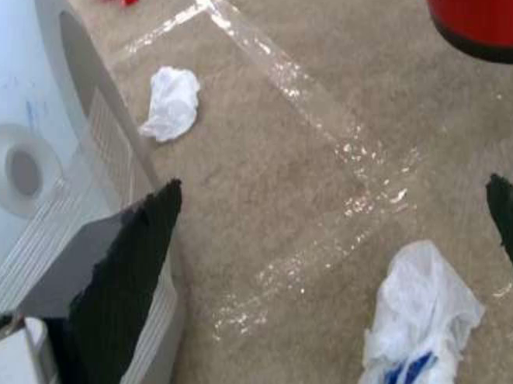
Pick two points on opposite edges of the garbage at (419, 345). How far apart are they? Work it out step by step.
True size ≈ 6.1 cm
Edges: (365, 333), (460, 355)
Size in pixels = √((460 - 365)² + (355 - 333)²) = 98 px
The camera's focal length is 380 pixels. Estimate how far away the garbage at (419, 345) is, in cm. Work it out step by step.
Distance = focal length × true size / size in pixels = 380 × 6.1 / 98 = 23.7 cm
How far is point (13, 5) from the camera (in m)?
0.212
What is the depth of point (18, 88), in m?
0.188
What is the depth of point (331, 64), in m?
0.523
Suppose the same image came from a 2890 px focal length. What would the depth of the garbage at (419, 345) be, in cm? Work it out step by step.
Distance = focal length × true size / size in pixels = 2890 × 6.1 / 98 = 179.9 cm
